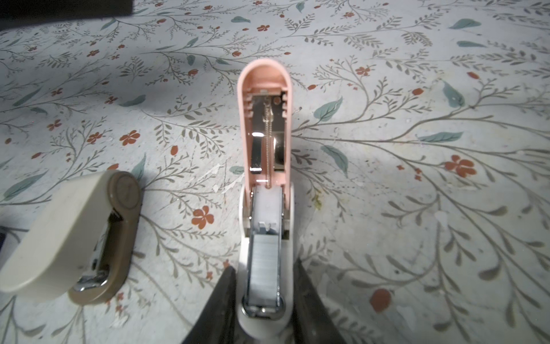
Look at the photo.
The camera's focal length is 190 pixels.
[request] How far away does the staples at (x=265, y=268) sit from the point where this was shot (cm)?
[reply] The staples at (x=265, y=268) sits about 8.6 cm away.
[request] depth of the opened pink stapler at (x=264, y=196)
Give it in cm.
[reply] 9.8 cm, roughly.
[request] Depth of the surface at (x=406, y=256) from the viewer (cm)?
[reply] 9.8 cm, roughly.
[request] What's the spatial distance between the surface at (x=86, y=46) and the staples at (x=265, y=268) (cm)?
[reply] That's roughly 38.7 cm.
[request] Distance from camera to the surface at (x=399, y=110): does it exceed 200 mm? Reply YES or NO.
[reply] NO
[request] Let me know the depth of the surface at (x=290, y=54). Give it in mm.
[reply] I'd estimate 208 mm.
